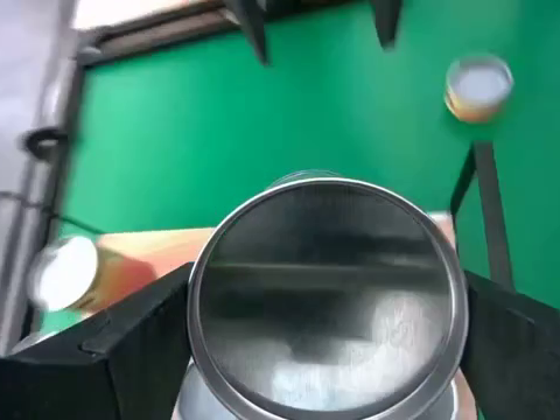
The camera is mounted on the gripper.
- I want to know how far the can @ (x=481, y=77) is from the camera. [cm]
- 41.5 cm
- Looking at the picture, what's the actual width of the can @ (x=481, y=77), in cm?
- 6.6 cm
